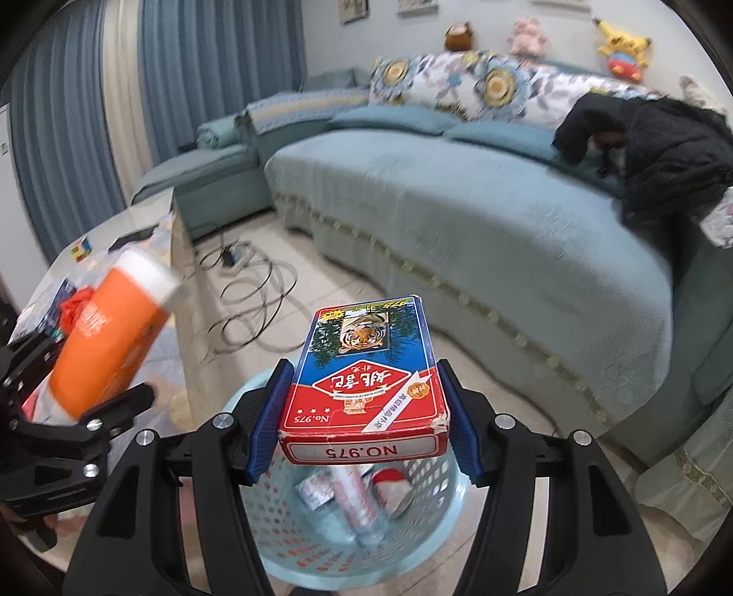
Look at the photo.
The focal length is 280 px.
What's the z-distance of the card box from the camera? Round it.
Around 10 centimetres.

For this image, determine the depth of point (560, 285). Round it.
Around 39 centimetres.

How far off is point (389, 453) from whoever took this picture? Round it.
Around 8 centimetres.

